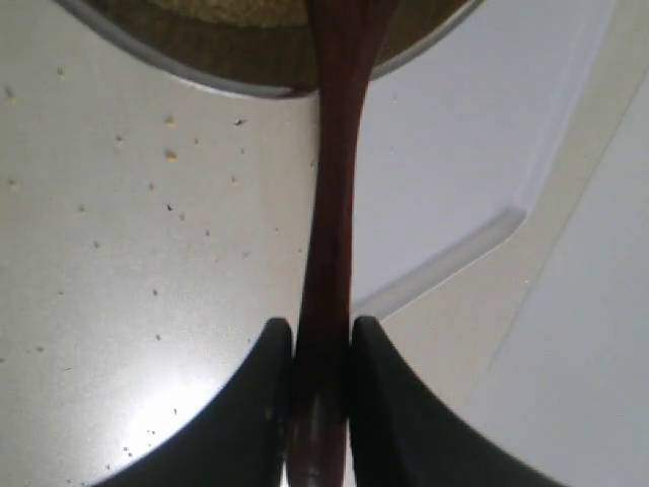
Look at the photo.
**Question:** Is the spot at (599, 186) nearer to the camera than the spot at (235, 56), or the other way round?
A) the spot at (235, 56)
B) the spot at (599, 186)
**Answer:** A)

**Question:** distance the spot at (576, 146) and the spot at (348, 32)
A) 9.5 cm
B) 36.1 cm
C) 18.5 cm
**Answer:** B)

**Question:** Which has the larger distance to the camera, the spot at (543, 196) or the spot at (348, 32)?
A) the spot at (348, 32)
B) the spot at (543, 196)
**Answer:** B)

**Question:** At what distance from the camera does the spot at (426, 311) appear?
A) 22.8 cm
B) 44.5 cm
**Answer:** B)

**Question:** How much distance separates the camera from the spot at (576, 146)?
A) 18.6 cm
B) 40.3 cm
**Answer:** B)

**Question:** Estimate the camera's range to the spot at (567, 96).
A) 14.9 cm
B) 32.8 cm
**Answer:** B)

**Question:** how far apart the spot at (599, 186) and the spot at (426, 311)
A) 43.6 cm
B) 95.1 cm
C) 9.2 cm
D) 20.0 cm
**Answer:** D)

